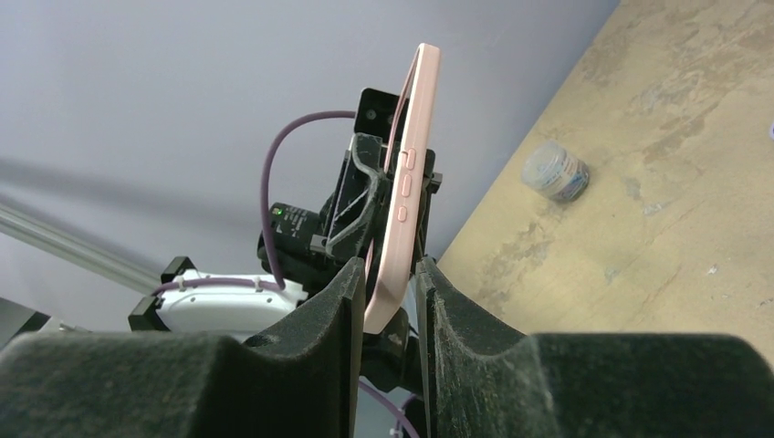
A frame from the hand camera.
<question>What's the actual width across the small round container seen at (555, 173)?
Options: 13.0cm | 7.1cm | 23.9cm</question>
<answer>7.1cm</answer>
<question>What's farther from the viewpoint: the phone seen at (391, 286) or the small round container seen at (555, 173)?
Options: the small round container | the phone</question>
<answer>the small round container</answer>
